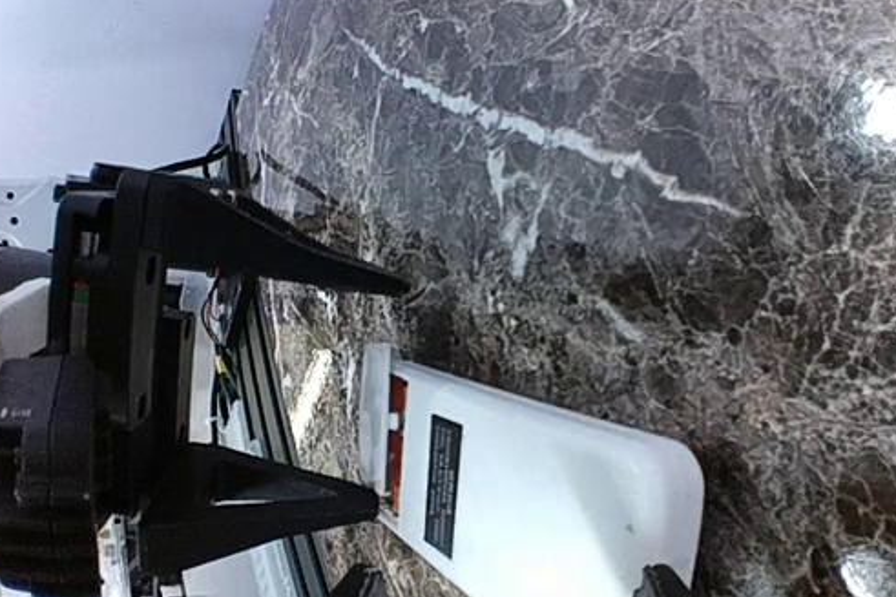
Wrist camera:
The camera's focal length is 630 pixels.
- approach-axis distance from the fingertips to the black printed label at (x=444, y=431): 6.6 centimetres
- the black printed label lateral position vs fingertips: 1.8 centimetres left
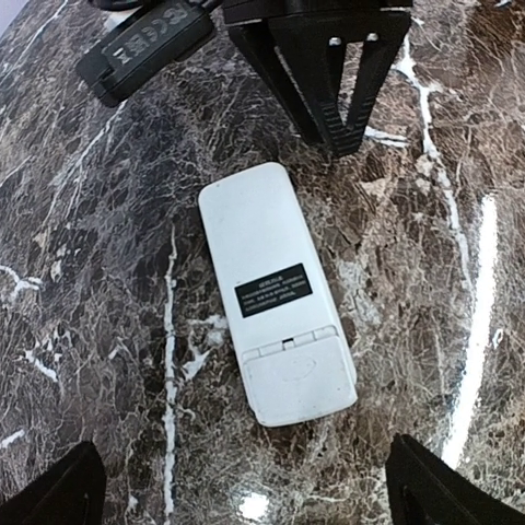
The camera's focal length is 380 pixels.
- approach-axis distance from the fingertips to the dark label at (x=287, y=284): 10.2 centimetres
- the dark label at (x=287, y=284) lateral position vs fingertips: 2.1 centimetres right
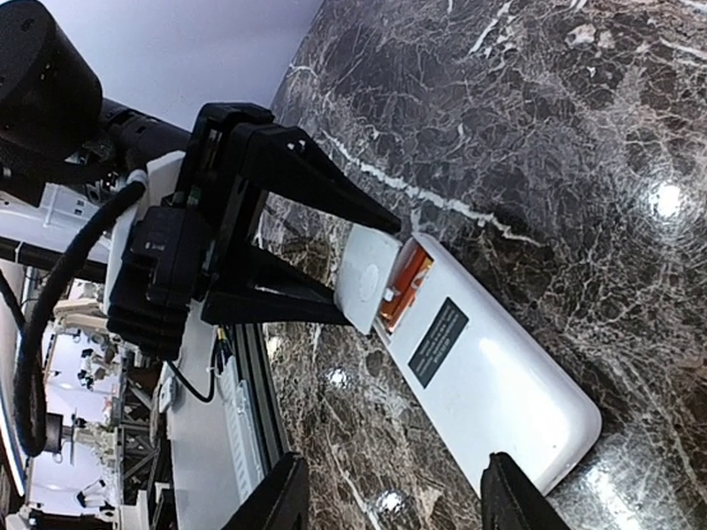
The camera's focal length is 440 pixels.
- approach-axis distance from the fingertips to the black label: 8.3 centimetres
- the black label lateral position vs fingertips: 1.9 centimetres right
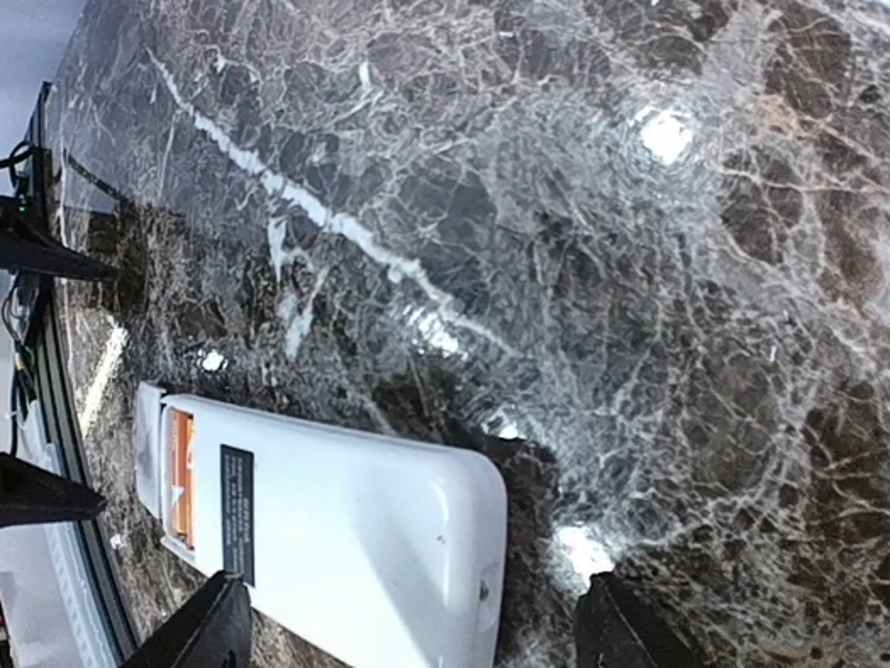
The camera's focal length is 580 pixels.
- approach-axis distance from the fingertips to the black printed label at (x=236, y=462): 5.1 centimetres
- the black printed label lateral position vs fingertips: 4.7 centimetres left
